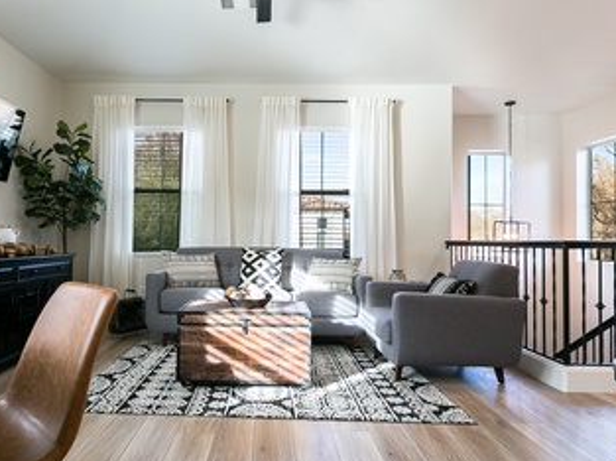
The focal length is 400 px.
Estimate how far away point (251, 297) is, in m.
2.965
